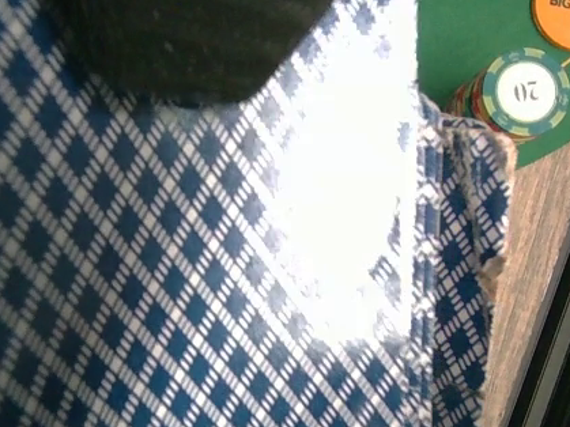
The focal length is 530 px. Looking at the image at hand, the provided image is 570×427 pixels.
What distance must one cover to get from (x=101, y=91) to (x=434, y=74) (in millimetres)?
274

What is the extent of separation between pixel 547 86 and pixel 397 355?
0.228 meters

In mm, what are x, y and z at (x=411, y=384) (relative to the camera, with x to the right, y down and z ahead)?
(12, 17, 53)

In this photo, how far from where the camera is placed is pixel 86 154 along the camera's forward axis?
4.0 cm

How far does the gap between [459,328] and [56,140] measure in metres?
0.042

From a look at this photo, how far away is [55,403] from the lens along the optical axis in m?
0.040

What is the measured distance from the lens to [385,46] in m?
0.049

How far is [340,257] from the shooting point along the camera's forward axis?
0.161ft

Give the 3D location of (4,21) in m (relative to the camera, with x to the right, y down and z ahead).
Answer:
(-0.020, -0.014, 0.036)

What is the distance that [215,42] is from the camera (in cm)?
4.0

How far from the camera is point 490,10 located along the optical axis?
0.960ft

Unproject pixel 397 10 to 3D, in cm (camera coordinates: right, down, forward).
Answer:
(1.0, -1.9, 4.9)

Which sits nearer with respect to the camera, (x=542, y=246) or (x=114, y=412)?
(x=114, y=412)

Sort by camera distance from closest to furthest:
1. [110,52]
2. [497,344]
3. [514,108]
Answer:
[110,52]
[514,108]
[497,344]

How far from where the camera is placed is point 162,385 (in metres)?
0.044

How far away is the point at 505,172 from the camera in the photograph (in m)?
0.051

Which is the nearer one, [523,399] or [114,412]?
[114,412]

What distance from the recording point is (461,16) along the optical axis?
0.957 ft

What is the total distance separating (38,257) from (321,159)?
0.025 m

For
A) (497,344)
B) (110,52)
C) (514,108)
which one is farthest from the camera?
(497,344)

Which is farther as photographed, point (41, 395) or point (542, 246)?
point (542, 246)

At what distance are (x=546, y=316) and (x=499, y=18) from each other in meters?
0.162
